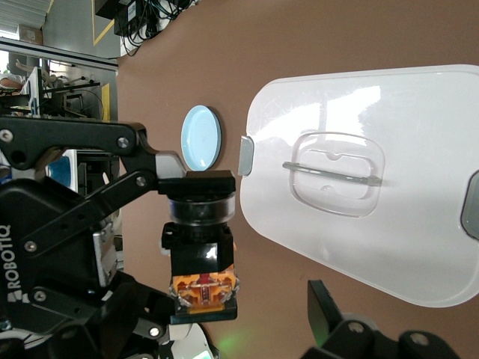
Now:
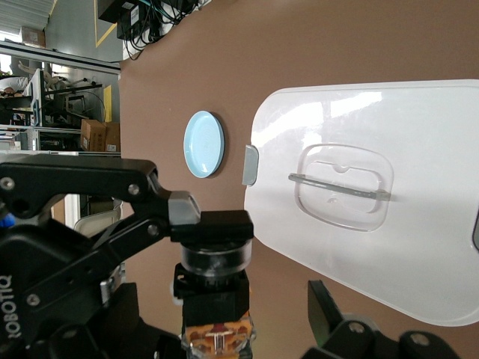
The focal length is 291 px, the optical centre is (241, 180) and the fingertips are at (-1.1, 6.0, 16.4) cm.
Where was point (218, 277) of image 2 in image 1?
[202, 227]
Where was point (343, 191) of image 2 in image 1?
[336, 177]
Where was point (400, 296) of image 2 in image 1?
[388, 278]
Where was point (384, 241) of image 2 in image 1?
[375, 226]
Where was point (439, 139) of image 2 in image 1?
[429, 124]
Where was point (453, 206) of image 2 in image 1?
[443, 189]
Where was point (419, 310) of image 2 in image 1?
[407, 291]
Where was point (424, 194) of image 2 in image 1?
[415, 179]
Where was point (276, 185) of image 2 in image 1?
[271, 174]
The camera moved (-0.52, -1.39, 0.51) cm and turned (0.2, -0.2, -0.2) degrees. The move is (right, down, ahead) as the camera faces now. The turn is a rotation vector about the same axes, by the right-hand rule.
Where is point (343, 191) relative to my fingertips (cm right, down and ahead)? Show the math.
Same point in image 1: (336, 177)
Lens distortion: small, but the shift is too small to rely on once the turn is undone
Depth by eye ≈ 34.0 cm
Right of the camera = (x − centre x) × depth ÷ focal length = (343 − 241) × 34.0 ÷ 291 = 11.9 cm
Down from the camera = (y − centre y) × depth ÷ focal length = (191 − 180) × 34.0 ÷ 291 = 1.3 cm
Offset = (right, down, depth) − fingertips = (11.9, 1.3, 34.0) − (-1.1, 6.0, 16.4) = (13.0, -4.7, 17.6) cm
Would the fingertips close on that exact spot? no
